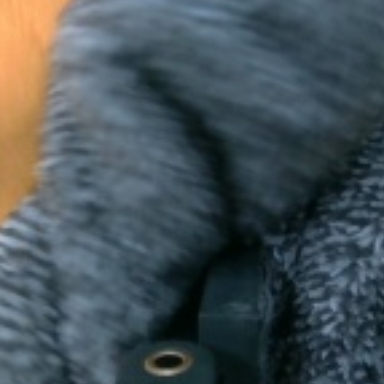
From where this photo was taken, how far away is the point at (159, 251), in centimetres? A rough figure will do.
8
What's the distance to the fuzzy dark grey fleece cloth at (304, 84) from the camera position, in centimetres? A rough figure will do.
8
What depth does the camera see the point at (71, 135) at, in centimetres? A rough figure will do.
8
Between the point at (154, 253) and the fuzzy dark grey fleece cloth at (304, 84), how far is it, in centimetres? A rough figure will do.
3
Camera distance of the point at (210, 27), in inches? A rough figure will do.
3
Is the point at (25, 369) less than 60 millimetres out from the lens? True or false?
False
